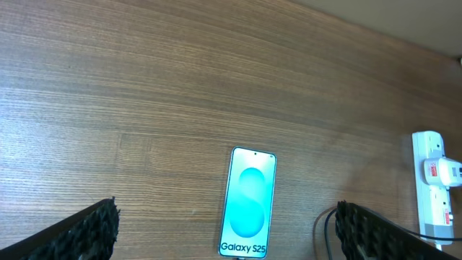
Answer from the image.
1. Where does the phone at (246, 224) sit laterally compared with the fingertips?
0.02 metres to the right.
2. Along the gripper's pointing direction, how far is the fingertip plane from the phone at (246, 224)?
Approximately 0.16 metres.
